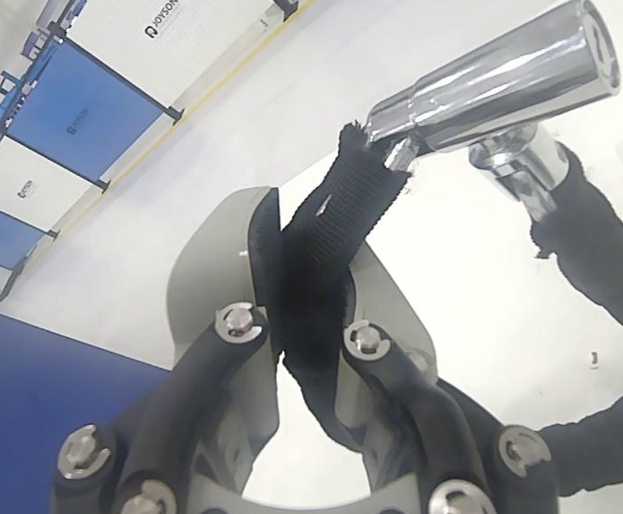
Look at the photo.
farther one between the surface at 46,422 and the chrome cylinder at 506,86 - The surface at 46,422.
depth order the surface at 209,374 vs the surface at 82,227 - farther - The surface at 82,227.
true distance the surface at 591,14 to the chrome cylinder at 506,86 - 2.0 cm.
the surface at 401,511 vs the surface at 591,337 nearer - The surface at 401,511.
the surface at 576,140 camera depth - 36.7 cm.
